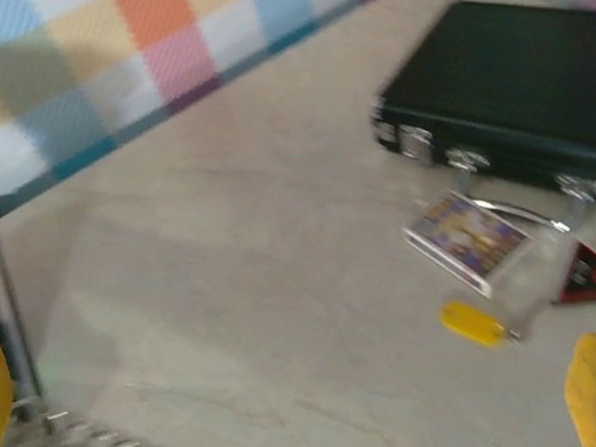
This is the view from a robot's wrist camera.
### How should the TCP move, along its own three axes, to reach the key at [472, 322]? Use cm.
You'd move 14.2 cm right, 22.5 cm down and 25.7 cm forward.

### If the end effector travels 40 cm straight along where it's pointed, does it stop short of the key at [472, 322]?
no

